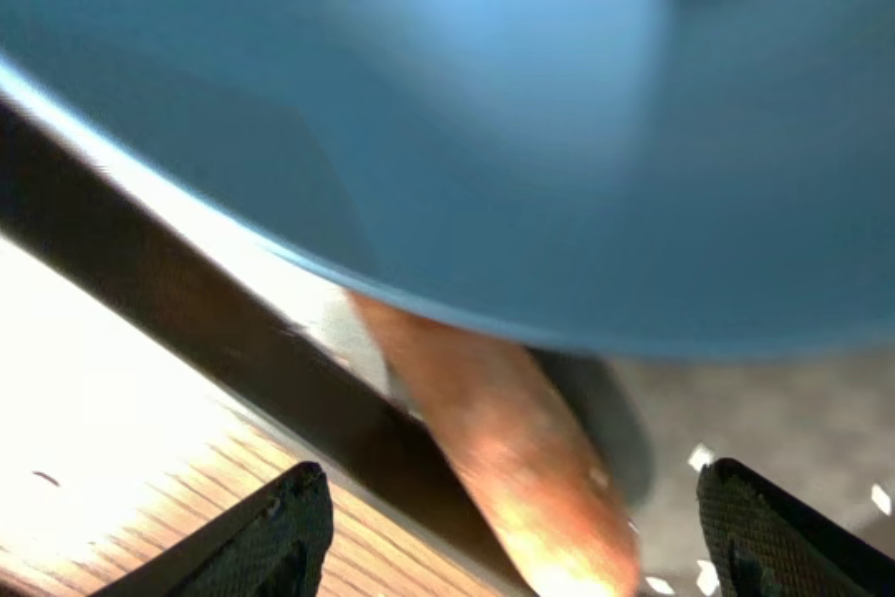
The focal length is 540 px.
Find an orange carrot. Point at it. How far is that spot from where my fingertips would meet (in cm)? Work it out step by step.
Where the fingertips would meet: at (506, 490), depth ≈ 9.5 cm
Orange carrot: at (517, 448), depth ≈ 10.0 cm
Forward = object depth − fingertip depth = 10.0 − 9.5 = 0.5 cm
Right of the fingertips ≈ 0.2 cm
Down from the fingertips ≈ -0.6 cm
Straight-line distance = √(forward² + right² + down²) = √(0.5² + 0.2² + (-0.6)²) = 0.8 cm
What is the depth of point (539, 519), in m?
0.10
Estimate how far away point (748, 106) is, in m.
0.09
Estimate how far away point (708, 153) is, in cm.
9.0
